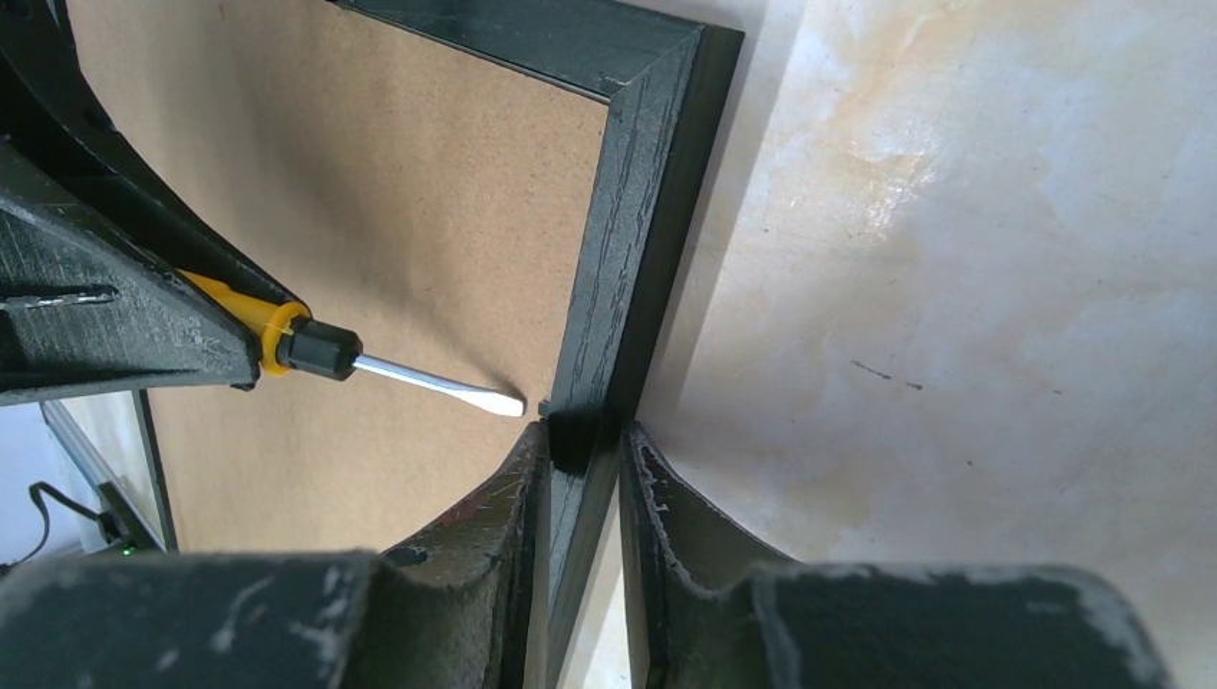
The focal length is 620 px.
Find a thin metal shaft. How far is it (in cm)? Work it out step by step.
Pixel: (504, 405)
Edge pixels: (358, 356), (522, 411)
Span in pixels = √((522 − 358)² + (411 − 356)²) = 173 px
True span ≈ 4.5 cm
Distance from the camera = focal length × true span ÷ span in pixels = 620 × 4.5 ÷ 173 = 16.1 cm
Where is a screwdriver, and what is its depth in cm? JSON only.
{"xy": [315, 348], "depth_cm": 15.3}
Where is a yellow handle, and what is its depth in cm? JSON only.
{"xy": [267, 316], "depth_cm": 15.2}
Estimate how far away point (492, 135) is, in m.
0.140
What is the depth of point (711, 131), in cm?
11.3
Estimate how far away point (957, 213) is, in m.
0.096
